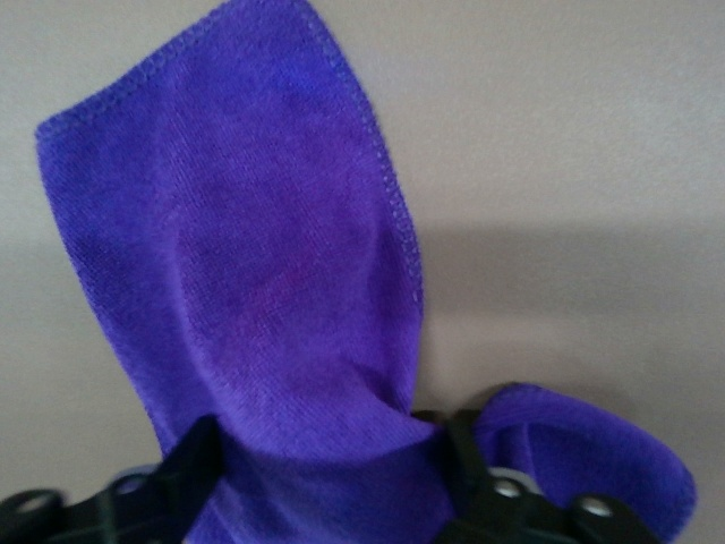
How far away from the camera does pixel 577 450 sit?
0.483 ft

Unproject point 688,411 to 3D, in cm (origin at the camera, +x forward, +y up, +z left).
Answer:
(14.9, -4.7, -11.1)

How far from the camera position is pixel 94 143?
0.464ft

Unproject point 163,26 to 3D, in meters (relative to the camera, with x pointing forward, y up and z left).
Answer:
(0.138, 0.079, 0.064)

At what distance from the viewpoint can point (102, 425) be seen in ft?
0.534

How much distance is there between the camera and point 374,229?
138mm

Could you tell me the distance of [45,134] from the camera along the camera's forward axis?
14.0 cm

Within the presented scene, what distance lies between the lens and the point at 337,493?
0.404 ft

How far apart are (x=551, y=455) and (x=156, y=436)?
0.463 ft

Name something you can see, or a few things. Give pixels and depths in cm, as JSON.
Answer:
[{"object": "cloth", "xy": [273, 261], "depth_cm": 13.3}]

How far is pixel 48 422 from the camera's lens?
0.164m

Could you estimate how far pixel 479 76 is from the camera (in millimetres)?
135

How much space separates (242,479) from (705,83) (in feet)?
0.607

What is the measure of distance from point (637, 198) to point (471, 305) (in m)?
0.062

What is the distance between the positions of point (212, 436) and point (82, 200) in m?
0.089
